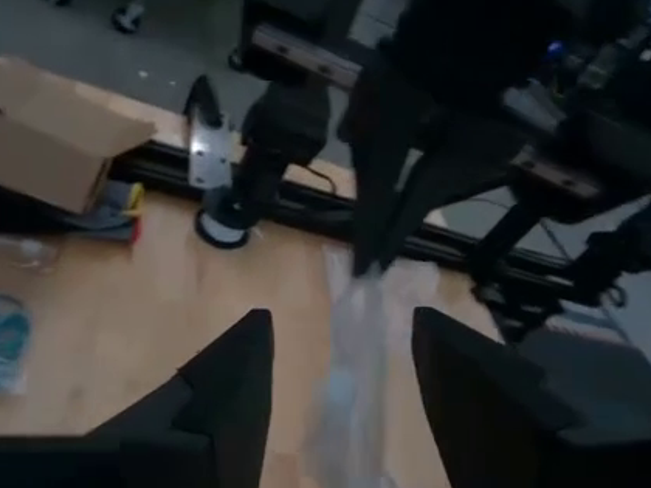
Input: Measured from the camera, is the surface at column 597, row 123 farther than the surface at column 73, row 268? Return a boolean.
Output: false
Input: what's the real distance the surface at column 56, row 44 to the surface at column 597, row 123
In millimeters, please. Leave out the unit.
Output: 2285
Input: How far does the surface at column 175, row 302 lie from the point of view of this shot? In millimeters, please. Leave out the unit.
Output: 472
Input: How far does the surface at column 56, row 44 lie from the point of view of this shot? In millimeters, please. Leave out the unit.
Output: 1988
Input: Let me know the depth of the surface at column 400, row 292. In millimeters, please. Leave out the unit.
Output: 648
